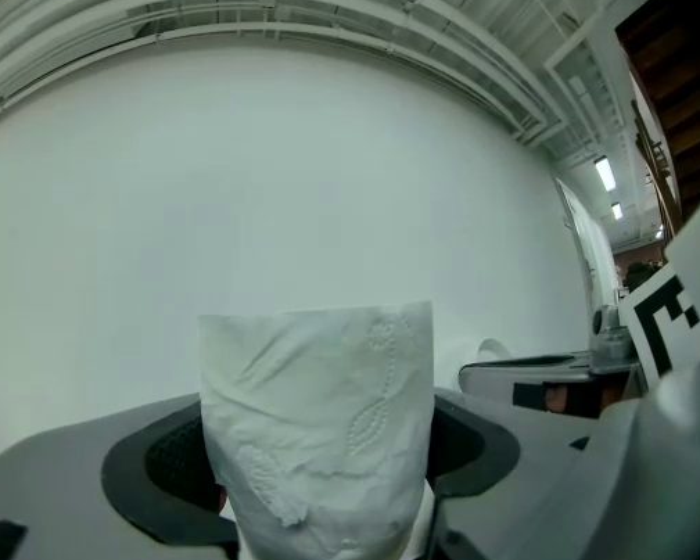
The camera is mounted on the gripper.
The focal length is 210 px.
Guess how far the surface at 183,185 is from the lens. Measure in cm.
approximately 46.8 centimetres

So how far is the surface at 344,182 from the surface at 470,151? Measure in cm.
approximately 95.8 centimetres

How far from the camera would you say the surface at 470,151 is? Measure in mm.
approximately 1085 millimetres

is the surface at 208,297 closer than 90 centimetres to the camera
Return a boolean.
true

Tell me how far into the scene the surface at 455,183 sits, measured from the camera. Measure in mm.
approximately 912 millimetres

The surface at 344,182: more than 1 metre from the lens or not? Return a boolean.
false

